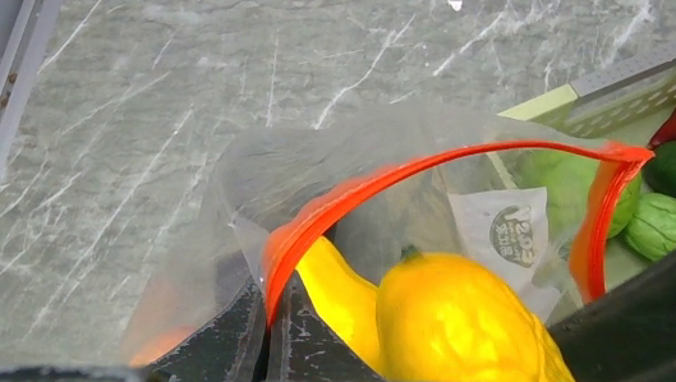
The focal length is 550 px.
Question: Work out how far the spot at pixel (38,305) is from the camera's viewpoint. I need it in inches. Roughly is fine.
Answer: 14 in

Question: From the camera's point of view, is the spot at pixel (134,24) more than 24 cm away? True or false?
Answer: True

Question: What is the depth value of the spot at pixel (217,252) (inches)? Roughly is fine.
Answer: 15 in

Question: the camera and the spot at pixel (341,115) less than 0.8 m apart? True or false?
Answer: True

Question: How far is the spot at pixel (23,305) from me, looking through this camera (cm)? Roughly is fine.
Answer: 35 cm

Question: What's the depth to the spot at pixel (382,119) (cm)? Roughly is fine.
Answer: 40 cm

